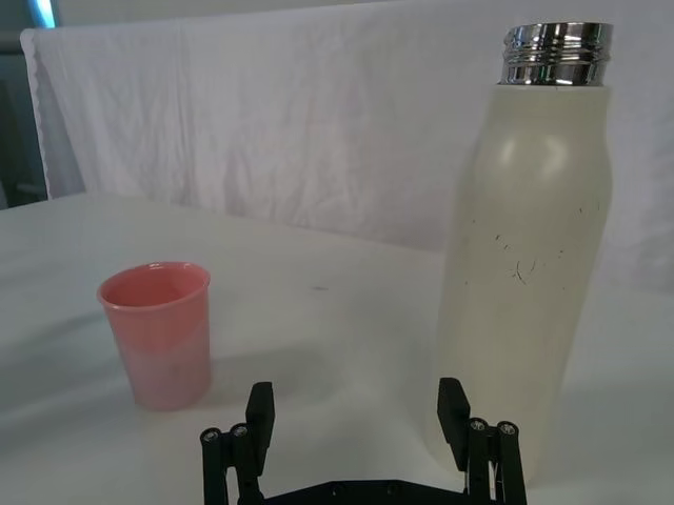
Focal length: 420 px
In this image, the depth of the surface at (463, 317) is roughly 7.5 inches.
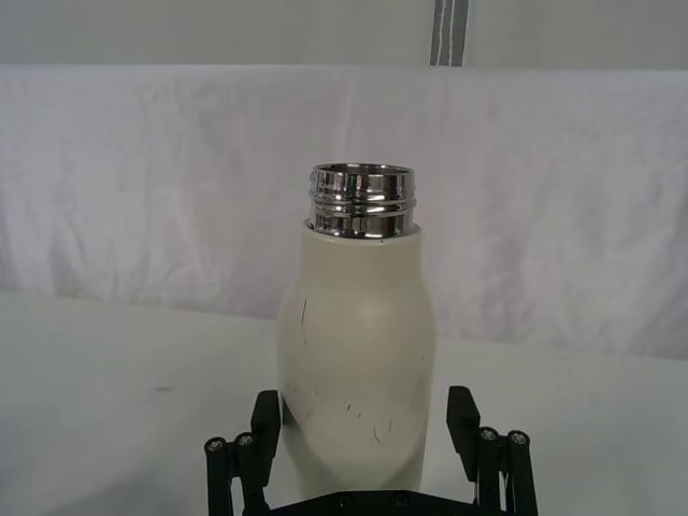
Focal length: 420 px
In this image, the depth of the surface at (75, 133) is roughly 22.6 inches.
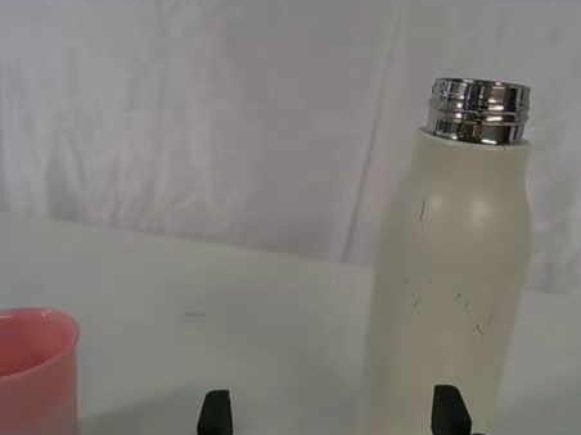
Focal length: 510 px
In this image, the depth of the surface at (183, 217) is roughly 27.2 inches.
